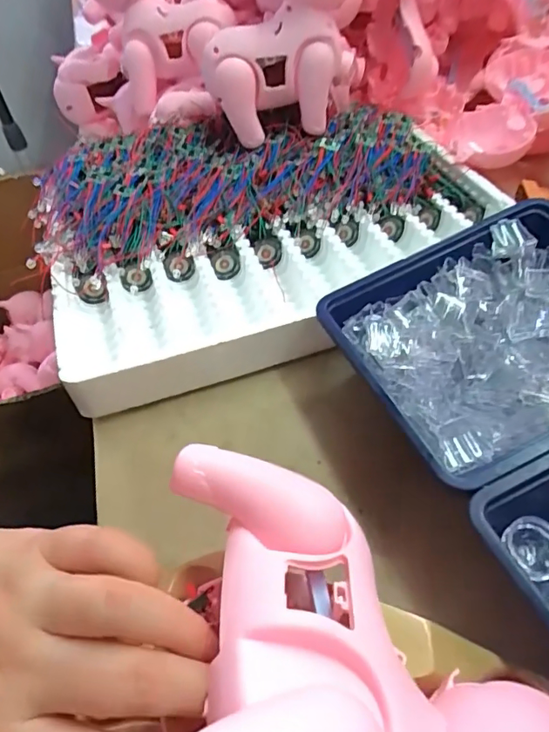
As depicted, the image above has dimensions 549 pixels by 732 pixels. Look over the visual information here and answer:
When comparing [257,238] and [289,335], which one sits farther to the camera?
[257,238]

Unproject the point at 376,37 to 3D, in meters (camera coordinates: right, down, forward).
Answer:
(0.107, -0.343, 0.538)

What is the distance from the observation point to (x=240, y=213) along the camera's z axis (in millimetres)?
401

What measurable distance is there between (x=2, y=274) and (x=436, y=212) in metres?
0.659

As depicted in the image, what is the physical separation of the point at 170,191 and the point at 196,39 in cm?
19.4

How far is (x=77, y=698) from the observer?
0.480 ft

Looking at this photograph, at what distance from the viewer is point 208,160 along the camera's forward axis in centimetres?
43.4

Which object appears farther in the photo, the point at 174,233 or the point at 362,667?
the point at 174,233

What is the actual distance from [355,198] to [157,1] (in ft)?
0.986

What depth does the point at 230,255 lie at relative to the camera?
1.270ft

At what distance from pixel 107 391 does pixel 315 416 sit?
129 millimetres

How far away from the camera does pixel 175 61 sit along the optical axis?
0.518 metres

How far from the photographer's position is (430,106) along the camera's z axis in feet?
1.775

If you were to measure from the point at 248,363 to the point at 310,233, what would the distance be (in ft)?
0.420

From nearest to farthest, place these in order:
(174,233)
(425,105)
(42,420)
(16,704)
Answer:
(16,704) < (174,233) < (42,420) < (425,105)

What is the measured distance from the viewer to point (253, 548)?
17.7 cm

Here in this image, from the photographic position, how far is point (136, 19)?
54.6 centimetres

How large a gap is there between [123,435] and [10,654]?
0.178 m

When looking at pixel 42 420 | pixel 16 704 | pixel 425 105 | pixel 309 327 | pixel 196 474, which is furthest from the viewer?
pixel 425 105

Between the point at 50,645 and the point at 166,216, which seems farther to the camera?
the point at 166,216

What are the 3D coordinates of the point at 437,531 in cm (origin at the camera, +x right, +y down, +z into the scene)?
(8.4, 8.5, 26.4)

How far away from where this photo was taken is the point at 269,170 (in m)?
0.421

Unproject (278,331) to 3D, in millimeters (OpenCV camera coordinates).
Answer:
(2, -21, 317)
